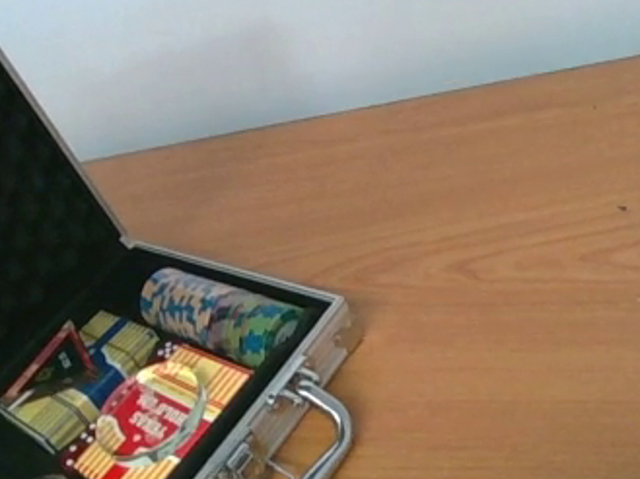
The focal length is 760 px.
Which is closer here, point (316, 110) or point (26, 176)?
point (26, 176)

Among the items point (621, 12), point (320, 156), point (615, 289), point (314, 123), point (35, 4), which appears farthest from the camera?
point (35, 4)

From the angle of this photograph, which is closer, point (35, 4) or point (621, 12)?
point (621, 12)

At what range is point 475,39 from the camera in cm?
58.2

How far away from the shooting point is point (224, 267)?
0.47 metres

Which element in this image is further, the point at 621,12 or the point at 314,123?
the point at 314,123

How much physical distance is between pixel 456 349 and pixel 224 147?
1.165 feet

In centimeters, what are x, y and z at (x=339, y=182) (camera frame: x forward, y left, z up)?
(55.9, -1.4, 4.2)

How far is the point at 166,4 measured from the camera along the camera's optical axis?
0.65m

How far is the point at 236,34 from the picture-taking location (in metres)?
0.65

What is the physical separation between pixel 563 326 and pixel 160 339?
23.7cm

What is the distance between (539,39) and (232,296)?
1.013 feet

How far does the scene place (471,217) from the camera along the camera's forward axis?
1.538 ft

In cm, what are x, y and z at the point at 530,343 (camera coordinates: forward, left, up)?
(37.7, -10.3, -5.1)

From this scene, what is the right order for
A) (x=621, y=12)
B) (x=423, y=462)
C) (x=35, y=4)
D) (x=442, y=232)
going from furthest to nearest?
(x=35, y=4), (x=621, y=12), (x=442, y=232), (x=423, y=462)

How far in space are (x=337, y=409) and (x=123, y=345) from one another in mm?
161

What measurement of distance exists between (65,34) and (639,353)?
58.0cm

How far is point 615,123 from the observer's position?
47.8 cm

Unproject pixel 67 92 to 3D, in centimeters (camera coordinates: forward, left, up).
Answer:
(76.1, 25.5, 14.8)

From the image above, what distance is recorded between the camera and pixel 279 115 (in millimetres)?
696

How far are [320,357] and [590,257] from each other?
0.15 meters

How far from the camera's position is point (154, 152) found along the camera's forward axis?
0.73 metres

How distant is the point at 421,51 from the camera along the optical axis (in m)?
0.60
